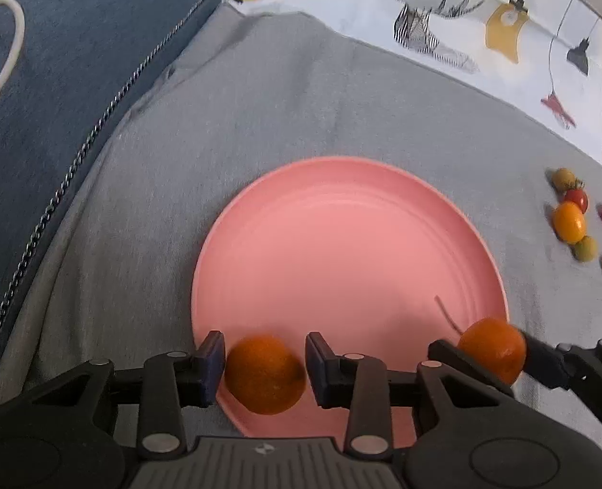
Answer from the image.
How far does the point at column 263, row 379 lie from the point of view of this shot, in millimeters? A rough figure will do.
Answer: roughly 124 mm
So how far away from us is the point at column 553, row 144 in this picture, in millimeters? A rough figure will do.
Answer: roughly 351 mm
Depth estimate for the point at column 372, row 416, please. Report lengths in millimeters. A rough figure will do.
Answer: roughly 70 mm
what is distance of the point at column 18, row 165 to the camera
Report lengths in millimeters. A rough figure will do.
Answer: roughly 128 mm
